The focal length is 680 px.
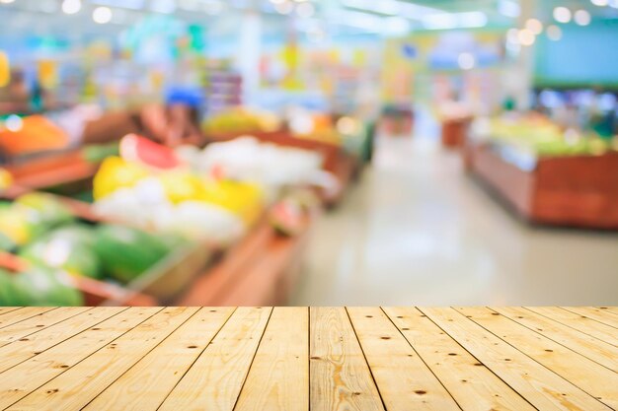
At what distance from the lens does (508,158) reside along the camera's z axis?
6578mm

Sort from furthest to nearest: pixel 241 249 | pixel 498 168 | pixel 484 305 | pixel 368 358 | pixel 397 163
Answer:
pixel 498 168 → pixel 397 163 → pixel 484 305 → pixel 241 249 → pixel 368 358

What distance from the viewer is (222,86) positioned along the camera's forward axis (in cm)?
412

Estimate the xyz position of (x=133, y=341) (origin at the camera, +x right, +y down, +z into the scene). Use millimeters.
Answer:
(-565, 439, 2205)

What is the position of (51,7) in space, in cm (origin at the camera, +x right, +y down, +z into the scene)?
(-101, -78, 269)

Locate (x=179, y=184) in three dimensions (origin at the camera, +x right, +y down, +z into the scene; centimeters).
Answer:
(-51, -8, 270)

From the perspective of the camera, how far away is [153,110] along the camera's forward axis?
3572 millimetres

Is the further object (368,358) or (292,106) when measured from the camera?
(292,106)

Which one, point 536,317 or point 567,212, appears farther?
point 567,212

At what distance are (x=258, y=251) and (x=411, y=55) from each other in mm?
1369

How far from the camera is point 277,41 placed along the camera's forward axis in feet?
12.9

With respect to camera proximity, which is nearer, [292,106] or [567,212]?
[292,106]

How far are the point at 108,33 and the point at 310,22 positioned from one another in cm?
125

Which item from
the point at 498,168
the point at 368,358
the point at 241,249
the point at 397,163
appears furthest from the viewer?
the point at 498,168

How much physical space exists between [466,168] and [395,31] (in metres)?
2.62

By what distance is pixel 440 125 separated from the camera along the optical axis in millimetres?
4445

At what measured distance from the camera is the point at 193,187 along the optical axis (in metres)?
2.74

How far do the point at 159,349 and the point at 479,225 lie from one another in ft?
8.89

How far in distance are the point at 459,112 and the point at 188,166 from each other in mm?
1950

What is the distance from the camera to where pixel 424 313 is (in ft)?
9.09

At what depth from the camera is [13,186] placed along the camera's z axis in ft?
7.68

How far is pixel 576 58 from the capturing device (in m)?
4.18

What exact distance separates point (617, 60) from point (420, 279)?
1.59m
